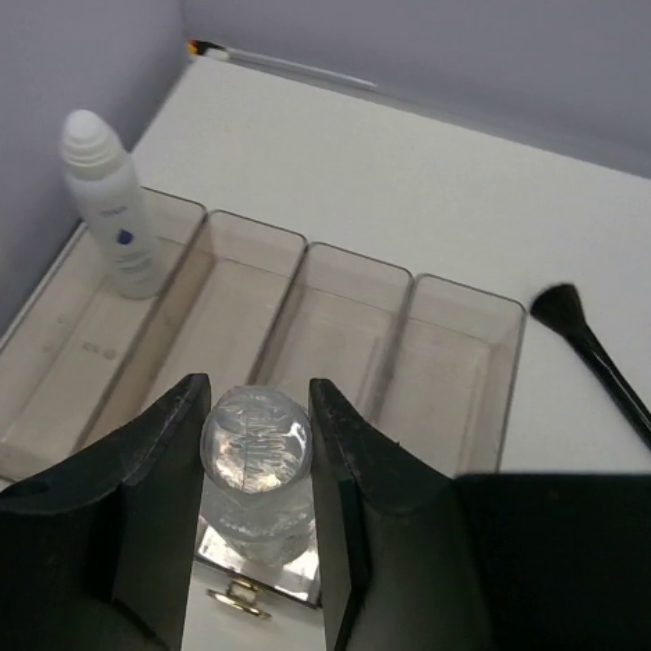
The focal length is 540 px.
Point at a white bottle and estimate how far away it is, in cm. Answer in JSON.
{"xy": [99, 175], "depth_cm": 31.7}
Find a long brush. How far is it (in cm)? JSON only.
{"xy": [555, 307], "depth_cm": 41.9}
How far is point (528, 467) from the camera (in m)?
0.373
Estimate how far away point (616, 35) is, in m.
0.451
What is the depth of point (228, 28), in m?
0.585
